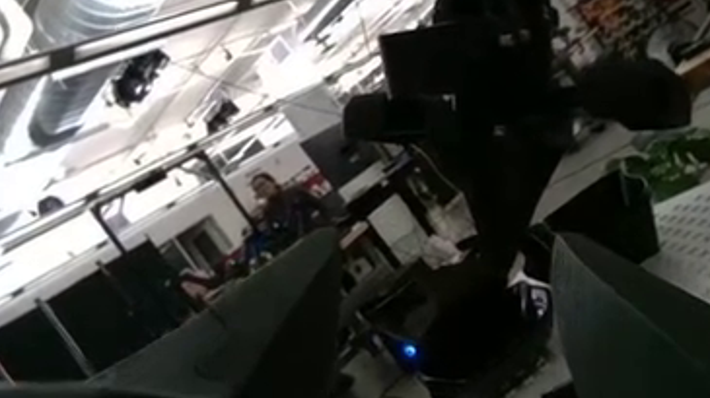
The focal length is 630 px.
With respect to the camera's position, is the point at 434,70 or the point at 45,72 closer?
the point at 434,70

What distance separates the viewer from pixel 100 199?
4.602m

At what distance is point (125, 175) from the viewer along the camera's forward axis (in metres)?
4.703

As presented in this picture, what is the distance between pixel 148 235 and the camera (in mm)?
4524

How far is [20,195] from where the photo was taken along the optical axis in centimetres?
458.8

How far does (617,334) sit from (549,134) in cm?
25.2

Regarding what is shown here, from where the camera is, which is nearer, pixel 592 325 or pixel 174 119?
pixel 592 325

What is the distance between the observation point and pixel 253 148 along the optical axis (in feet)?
15.411

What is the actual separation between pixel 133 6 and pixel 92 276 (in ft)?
7.257

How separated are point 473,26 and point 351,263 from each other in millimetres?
3947

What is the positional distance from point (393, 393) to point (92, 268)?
245.2cm

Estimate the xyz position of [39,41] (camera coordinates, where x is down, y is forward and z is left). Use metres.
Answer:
(-0.822, 3.323, 1.630)

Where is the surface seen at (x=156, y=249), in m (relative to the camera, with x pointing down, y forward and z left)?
(0.343, 4.522, 1.370)

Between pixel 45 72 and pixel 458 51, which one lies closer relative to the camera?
pixel 458 51

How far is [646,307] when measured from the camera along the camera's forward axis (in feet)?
0.249

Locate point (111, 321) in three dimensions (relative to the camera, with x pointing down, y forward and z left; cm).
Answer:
(86.9, 471.3, 173.4)

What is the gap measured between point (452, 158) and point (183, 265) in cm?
432.6

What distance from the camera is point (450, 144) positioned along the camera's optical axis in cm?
34.5

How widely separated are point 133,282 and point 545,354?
445.7cm

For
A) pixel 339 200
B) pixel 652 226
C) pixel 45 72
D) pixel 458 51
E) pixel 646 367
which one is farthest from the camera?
pixel 339 200

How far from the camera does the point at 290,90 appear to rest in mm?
4727

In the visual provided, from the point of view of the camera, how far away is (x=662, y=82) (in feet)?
0.898

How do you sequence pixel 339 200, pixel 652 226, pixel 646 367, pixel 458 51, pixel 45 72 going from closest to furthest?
pixel 646 367 → pixel 458 51 → pixel 652 226 → pixel 45 72 → pixel 339 200
